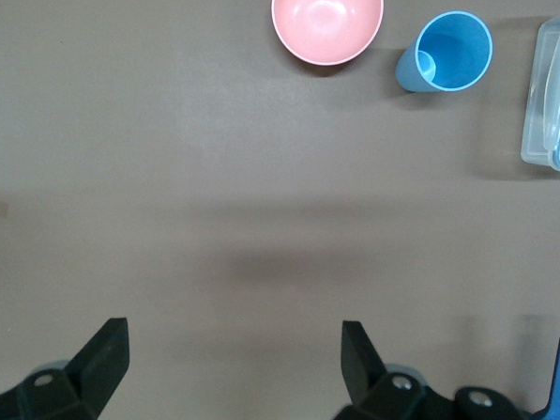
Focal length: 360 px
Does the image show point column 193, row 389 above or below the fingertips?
Below.

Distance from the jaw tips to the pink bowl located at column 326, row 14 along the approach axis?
343 millimetres.

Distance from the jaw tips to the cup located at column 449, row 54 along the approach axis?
311 millimetres.

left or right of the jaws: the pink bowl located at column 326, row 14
Right.

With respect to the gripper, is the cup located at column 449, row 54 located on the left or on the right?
Right.

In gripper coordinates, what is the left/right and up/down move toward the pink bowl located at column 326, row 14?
99 millimetres right, then 261 millimetres up.

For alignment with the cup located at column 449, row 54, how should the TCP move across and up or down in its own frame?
249 millimetres right, then 203 millimetres up.

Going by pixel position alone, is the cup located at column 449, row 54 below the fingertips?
No.

